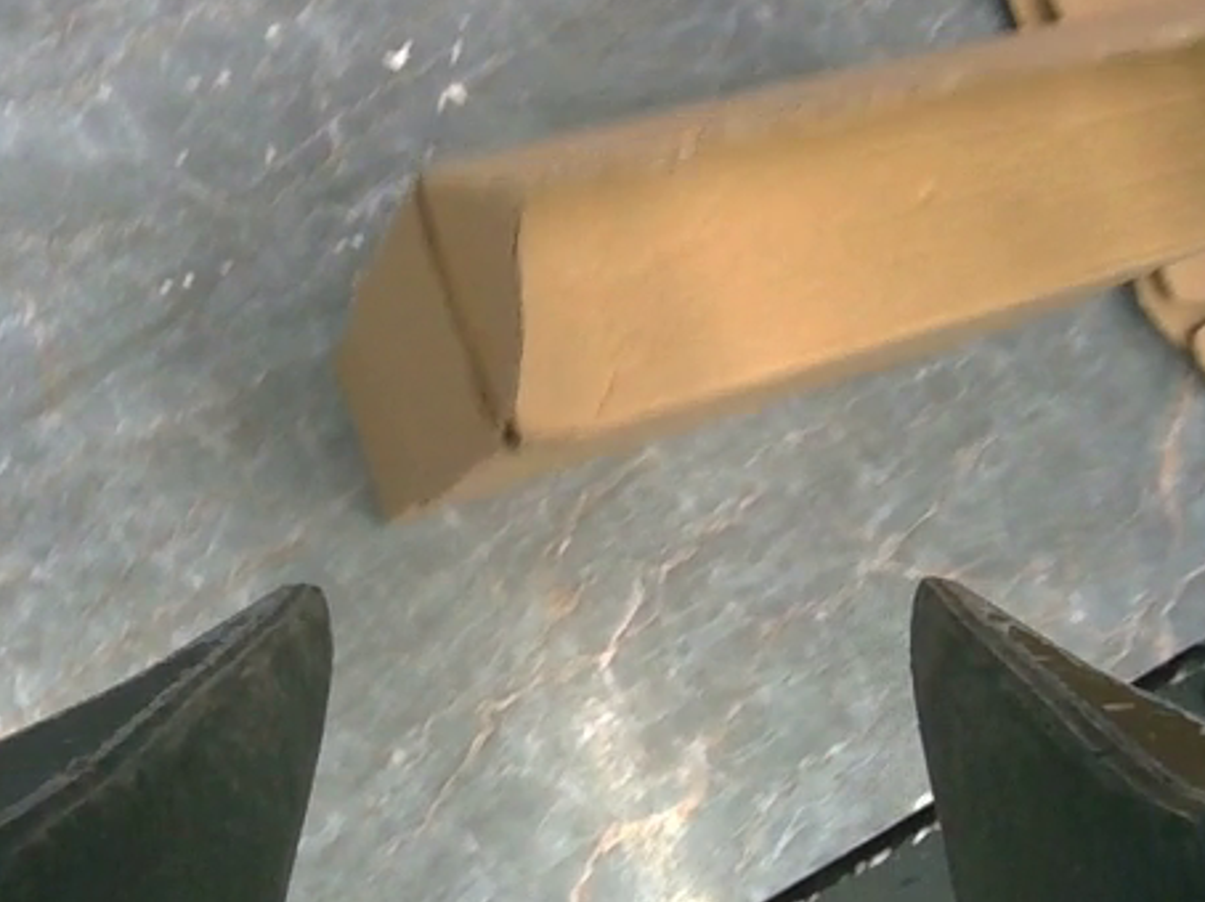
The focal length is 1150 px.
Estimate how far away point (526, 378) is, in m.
0.24
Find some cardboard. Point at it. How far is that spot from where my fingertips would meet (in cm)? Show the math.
Where the fingertips would meet: pixel (616, 603), depth ≈ 14.9 cm
Cardboard: pixel (640, 271), depth ≈ 25.0 cm
Forward = object depth − fingertip depth = 25.0 − 14.9 = 10.1 cm
Right of the fingertips ≈ 0.4 cm
Down from the fingertips ≈ -5.9 cm
Total distance = √(forward² + right² + down²) = √(10.1² + 0.4² + (-5.9)²) = 11.7 cm
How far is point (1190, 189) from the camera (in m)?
0.31
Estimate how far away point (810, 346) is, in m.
0.26
